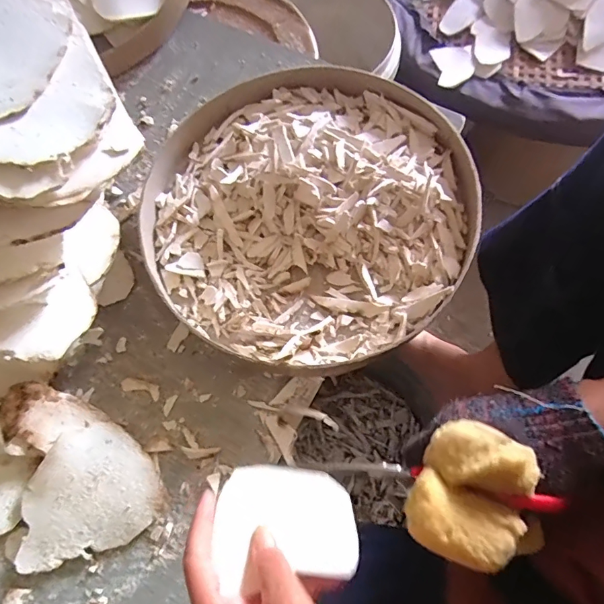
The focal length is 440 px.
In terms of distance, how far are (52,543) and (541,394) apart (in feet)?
1.27

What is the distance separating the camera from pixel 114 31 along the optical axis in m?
0.51

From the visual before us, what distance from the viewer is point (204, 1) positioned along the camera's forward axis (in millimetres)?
560

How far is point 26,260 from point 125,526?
221mm

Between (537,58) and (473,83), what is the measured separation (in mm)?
119

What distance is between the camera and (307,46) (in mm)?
515

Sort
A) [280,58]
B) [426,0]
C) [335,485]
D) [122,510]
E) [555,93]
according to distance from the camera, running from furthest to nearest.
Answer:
[426,0], [555,93], [280,58], [122,510], [335,485]

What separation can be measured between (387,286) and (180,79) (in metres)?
0.34

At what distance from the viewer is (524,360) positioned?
470mm

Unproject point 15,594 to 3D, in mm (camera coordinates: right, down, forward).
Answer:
(-226, 231, 350)

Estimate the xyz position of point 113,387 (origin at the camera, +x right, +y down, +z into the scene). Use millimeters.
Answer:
(-172, 78, 405)

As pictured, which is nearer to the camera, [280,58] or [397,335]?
[397,335]

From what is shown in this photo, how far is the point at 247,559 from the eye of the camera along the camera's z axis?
279 millimetres

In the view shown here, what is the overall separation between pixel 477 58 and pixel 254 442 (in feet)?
2.58

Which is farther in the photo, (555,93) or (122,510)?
(555,93)

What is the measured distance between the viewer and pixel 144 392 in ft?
1.31

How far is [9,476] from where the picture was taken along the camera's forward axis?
1.216 feet

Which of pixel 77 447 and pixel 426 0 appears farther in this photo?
pixel 426 0

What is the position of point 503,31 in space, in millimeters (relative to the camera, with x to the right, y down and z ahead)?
(352, -472, 774)

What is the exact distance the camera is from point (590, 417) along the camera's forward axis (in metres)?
0.26

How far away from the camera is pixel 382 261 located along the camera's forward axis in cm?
40.0

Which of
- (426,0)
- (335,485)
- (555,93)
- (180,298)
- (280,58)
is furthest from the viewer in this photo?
(426,0)

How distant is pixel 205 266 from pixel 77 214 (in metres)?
0.13
